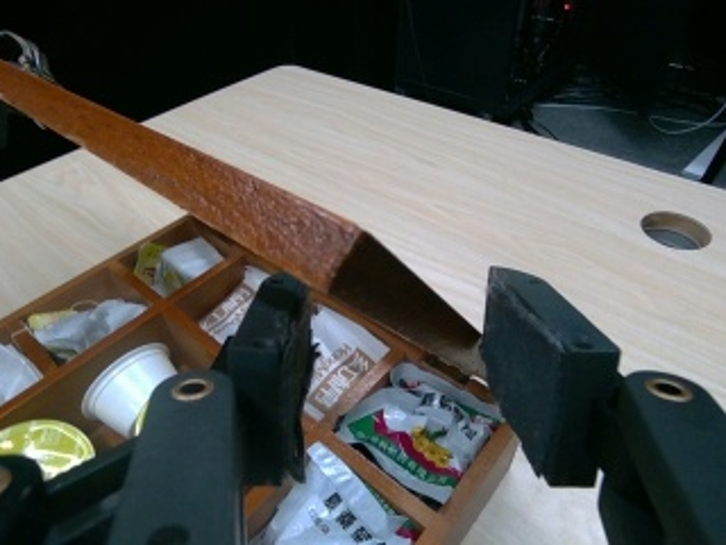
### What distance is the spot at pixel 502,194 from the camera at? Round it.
About 44 centimetres.

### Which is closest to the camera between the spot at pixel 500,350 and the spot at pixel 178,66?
The spot at pixel 500,350.

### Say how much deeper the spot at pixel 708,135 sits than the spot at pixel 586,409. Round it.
About 160 centimetres.

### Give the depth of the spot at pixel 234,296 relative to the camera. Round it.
About 30 centimetres.

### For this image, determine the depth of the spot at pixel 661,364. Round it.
About 30 centimetres.

